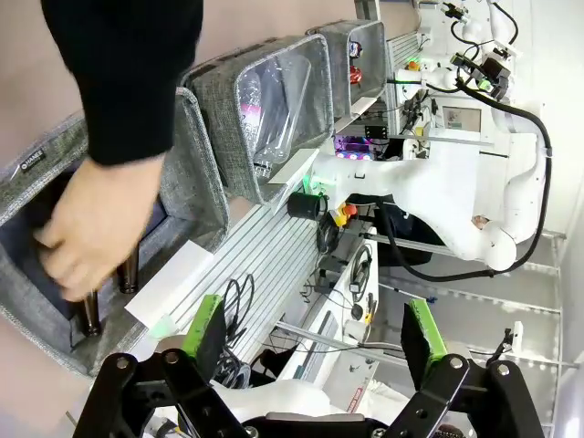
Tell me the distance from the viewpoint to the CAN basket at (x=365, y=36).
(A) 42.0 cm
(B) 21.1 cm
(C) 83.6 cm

C

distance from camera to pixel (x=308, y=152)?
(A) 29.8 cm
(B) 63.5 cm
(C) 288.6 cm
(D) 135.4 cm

B

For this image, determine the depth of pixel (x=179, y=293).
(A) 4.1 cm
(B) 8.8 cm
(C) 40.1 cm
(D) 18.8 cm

C

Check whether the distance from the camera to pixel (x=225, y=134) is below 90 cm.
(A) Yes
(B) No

A

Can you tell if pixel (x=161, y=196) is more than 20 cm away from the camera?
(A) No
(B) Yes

B

